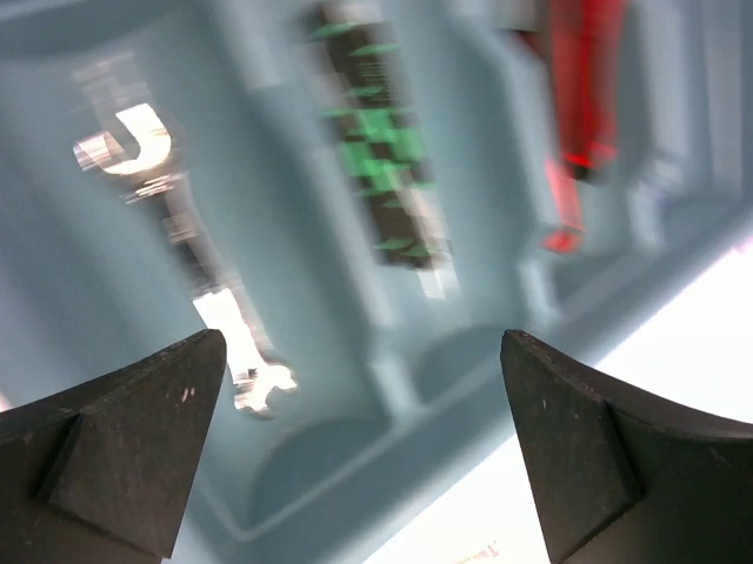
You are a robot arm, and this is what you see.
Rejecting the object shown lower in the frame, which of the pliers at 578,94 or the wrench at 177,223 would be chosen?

The pliers

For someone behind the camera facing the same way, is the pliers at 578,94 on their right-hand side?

Yes

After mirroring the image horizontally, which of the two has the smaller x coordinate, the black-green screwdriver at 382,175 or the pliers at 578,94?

The pliers

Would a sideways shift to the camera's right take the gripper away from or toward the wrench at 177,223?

Away from

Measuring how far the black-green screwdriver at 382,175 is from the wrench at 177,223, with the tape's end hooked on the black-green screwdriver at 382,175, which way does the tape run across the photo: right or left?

Left

